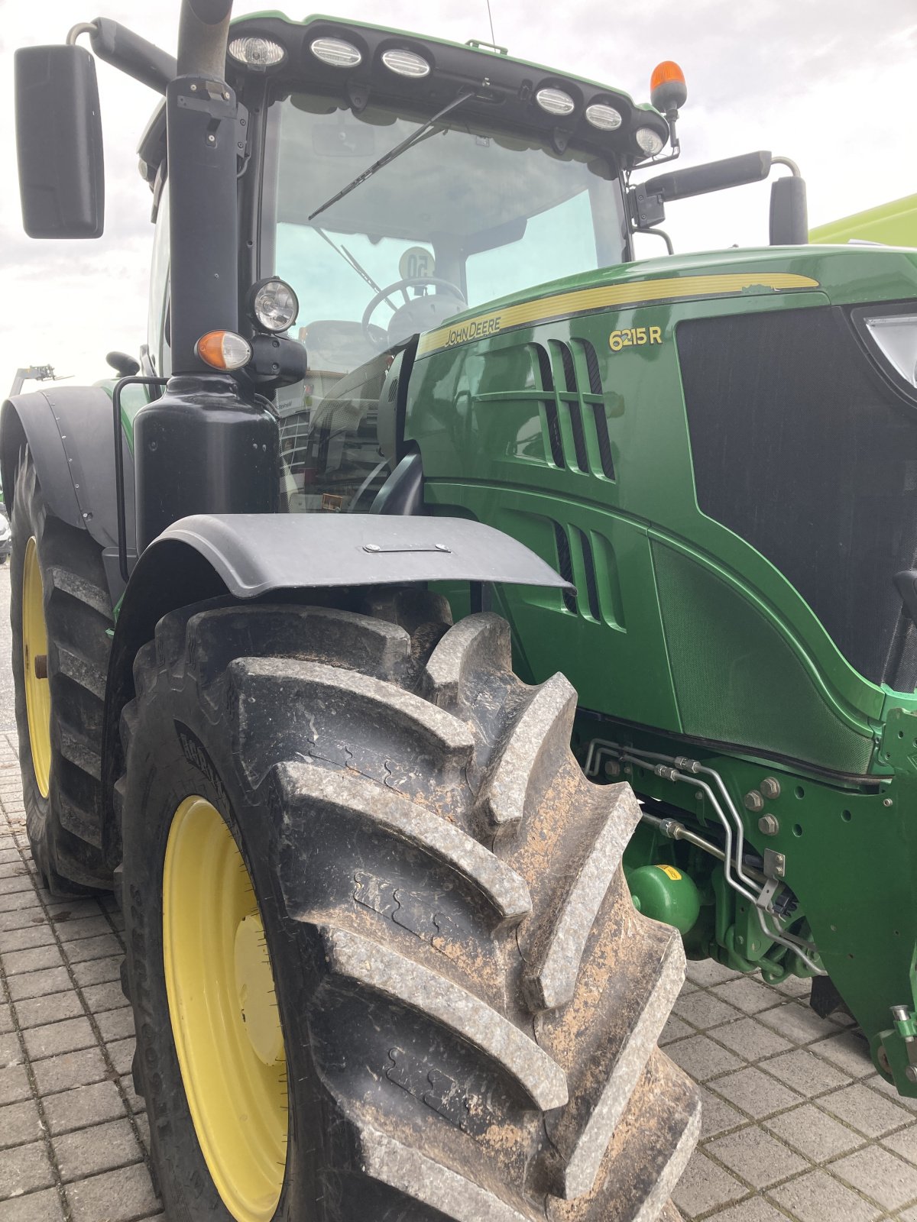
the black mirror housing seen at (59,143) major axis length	1.3 ft
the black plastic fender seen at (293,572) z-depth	8.7 ft
